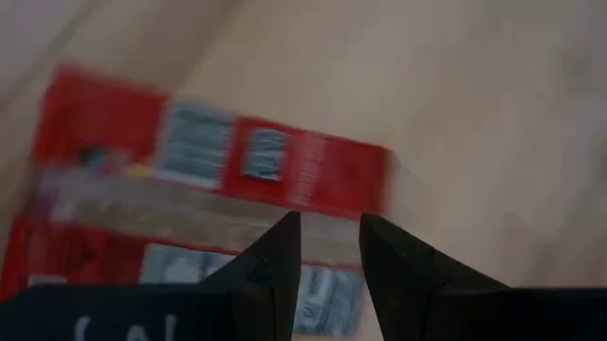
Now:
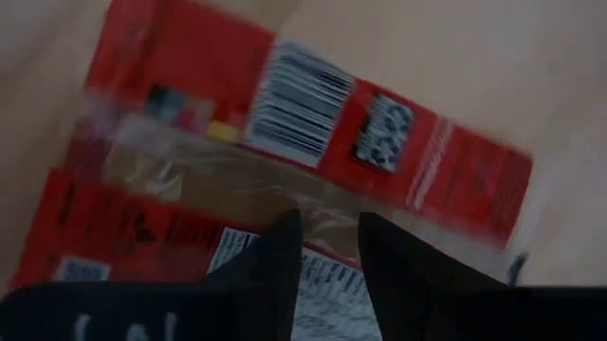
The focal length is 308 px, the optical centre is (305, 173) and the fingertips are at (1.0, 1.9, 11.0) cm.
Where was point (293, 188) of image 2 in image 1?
[199, 206]
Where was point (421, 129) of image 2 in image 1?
[294, 145]
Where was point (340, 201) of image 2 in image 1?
[238, 210]
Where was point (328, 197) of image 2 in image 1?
[228, 209]
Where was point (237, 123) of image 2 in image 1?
[150, 163]
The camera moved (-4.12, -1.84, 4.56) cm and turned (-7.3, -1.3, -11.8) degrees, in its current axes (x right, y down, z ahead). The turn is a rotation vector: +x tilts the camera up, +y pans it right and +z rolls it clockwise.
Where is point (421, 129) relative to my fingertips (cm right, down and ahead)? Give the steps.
Same point in image 1: (294, 145)
Lens distortion: small
Without the rotation = (294, 145) rotated by (7.3, 1.3, 11.8) degrees = (311, 104)
Disparity in x = 311 - 421 = -110 px
Pixels from centre = 311 - 305 = 6 px
Depth = (focal length * move right - pixels from centre * move ahead) / disparity = (308 * (-4.12) - 6 * 4.56) / (-110) = (-1268.96 - 27.36) / (-110) = -1296.32 / (-110) = 11.8 cm
Right of the camera = (x - centre x) * depth / focal length = (421 - 305) * 11.8 / 308 = 4.4 cm
Down from the camera = (y - centre y) * depth / focal length = (129 - 173) * 11.8 / 308 = -1.7 cm
Offset = (right, down, depth) - fingertips = (4.4, -1.7, 11.8) - (1.0, 1.9, 11.0) = (3.4, -3.6, 0.8) cm
Would the fingertips close on that exact spot? no
